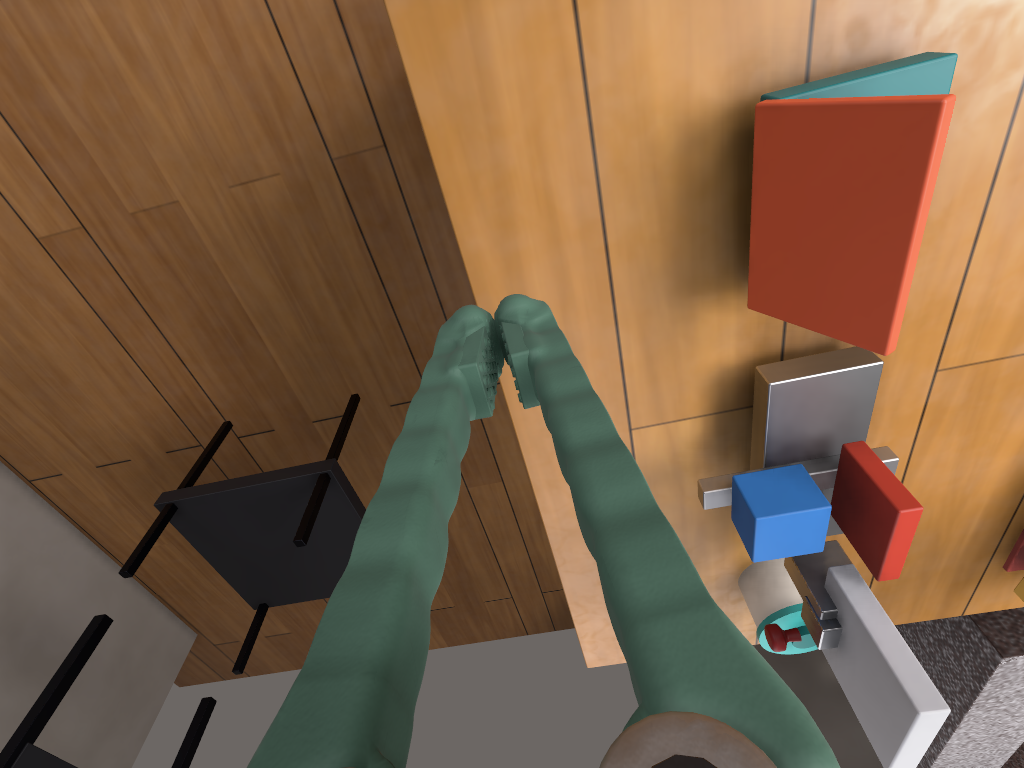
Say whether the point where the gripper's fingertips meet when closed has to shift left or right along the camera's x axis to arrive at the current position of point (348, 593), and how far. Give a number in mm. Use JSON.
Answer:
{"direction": "left", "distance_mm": 21}

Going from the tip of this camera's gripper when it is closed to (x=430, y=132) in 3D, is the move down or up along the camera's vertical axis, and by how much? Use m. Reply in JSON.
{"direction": "up", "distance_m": 0.152}

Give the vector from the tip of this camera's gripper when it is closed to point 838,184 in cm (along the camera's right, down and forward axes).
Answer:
(18.6, -9.5, 10.7)

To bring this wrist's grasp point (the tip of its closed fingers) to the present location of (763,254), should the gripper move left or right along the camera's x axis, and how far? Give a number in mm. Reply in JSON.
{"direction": "right", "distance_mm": 176}

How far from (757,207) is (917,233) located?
3.71 inches

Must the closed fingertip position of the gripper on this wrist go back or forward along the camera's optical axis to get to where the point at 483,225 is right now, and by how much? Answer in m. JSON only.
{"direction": "forward", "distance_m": 0.200}

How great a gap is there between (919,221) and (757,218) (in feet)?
0.310

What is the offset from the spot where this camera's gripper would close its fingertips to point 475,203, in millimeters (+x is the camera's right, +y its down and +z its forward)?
(-22, -114, 191)

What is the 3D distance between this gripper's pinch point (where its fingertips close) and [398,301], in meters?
1.355

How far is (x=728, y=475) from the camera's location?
46.7 cm

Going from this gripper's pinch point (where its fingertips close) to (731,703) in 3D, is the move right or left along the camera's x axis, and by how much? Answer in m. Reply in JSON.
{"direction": "right", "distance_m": 0.027}

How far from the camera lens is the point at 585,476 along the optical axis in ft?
0.288

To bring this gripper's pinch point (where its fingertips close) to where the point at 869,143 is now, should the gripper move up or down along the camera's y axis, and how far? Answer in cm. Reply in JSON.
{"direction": "up", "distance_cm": 10.7}

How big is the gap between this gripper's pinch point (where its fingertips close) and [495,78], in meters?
0.231

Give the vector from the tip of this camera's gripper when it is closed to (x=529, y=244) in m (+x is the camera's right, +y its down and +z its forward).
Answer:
(0.018, -0.090, 0.210)

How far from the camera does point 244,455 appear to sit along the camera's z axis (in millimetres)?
1798

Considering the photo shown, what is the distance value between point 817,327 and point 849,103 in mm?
134

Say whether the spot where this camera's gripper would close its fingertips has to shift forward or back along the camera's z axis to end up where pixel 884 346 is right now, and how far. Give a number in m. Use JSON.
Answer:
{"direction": "forward", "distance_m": 0.127}

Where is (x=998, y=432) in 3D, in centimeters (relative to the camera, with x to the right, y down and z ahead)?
(48.9, 4.9, 50.6)

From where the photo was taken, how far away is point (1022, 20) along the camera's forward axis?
1.014 ft
